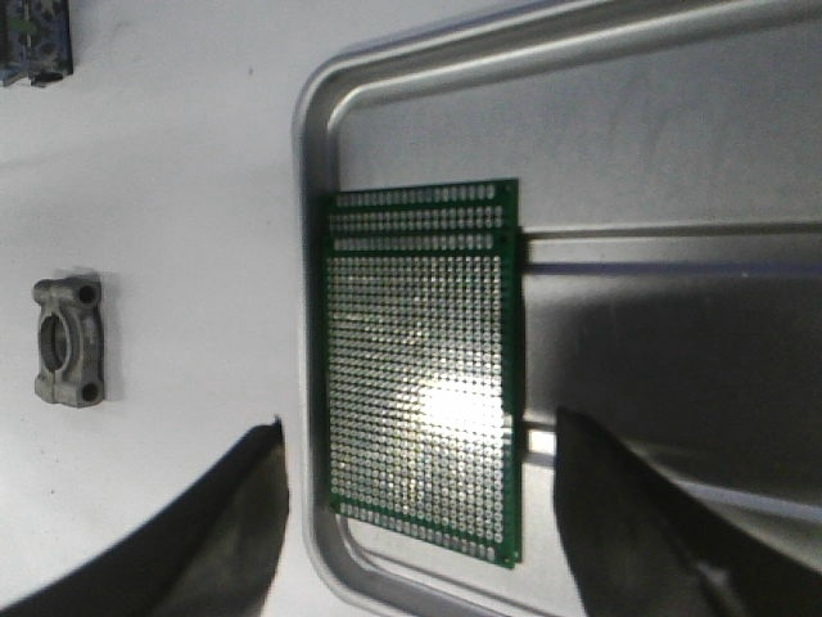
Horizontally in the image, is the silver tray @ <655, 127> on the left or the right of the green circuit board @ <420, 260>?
Right.

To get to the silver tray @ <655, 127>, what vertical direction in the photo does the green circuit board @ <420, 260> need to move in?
Up.

